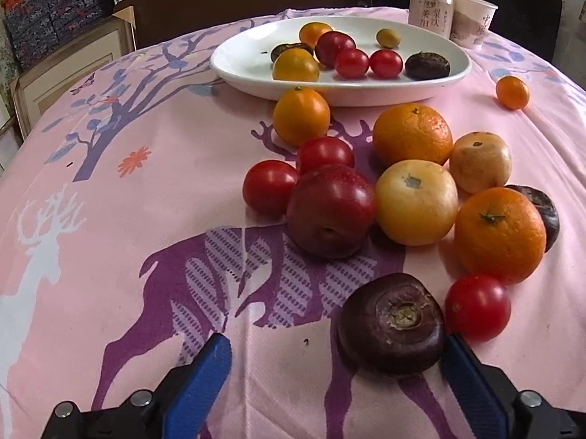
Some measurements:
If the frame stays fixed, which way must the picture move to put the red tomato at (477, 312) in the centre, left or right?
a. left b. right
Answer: a
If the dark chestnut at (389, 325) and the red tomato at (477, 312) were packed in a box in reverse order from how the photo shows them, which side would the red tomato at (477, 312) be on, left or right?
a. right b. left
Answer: b
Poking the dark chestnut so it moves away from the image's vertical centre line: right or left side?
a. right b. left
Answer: b
